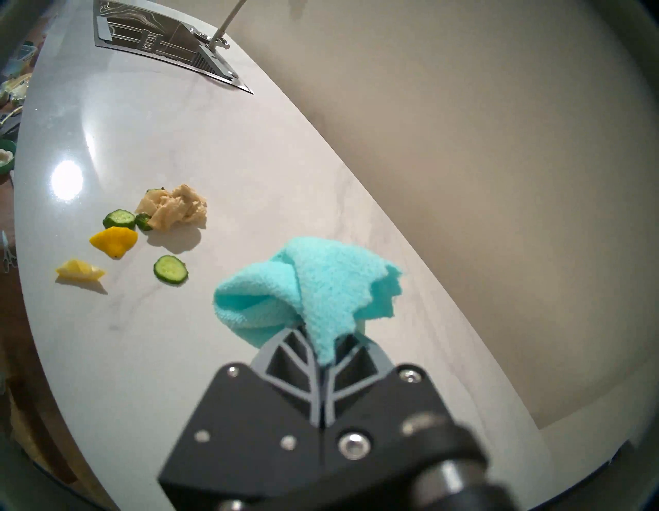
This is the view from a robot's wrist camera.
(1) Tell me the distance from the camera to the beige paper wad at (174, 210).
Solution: 235 mm
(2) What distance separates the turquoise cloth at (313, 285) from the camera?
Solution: 100 mm
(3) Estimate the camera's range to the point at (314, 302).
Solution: 96 mm
